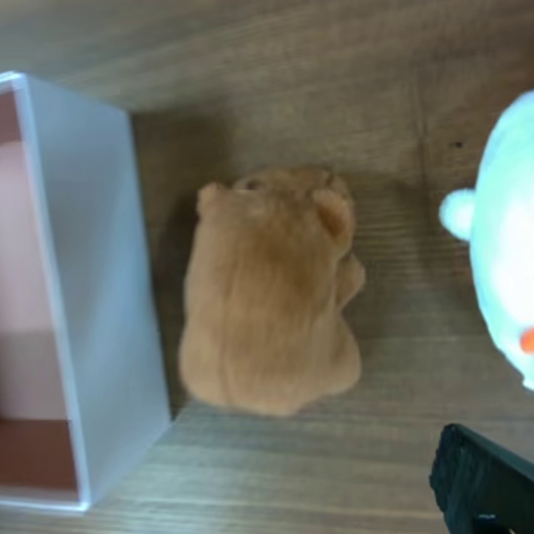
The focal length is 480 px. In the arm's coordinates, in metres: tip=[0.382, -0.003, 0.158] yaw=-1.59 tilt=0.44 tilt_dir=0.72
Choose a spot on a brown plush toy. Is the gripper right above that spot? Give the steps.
Brown plush toy: pixel (269, 353)
Going straight down, the gripper lands at: (287, 329)
Gap right in the image ~ -0.007 m
Gap up in the image ~ -0.010 m
Image right, in the arm's axes = (cos(yaw), sin(yaw)) = (cos(-1.59), sin(-1.59)) = (-0.019, -1.000)
Image up, in the arm's axes = (-sin(yaw), cos(yaw)) = (1.000, -0.019)
Move = gap right * image right + gap up * image up = -0.007 * (-0.019, -1.000) + (-0.010) * (1.000, -0.019) = (-0.010, 0.007) m
New position = tip + move = (0.382, -0.003) + (-0.010, 0.007) = (0.372, 0.004) m
Distance to move = sqrt((-0.010)**2 + 0.007**2) = 0.012 m
Lined up (within 0.02 m)? 0.012 < 0.02, so yes
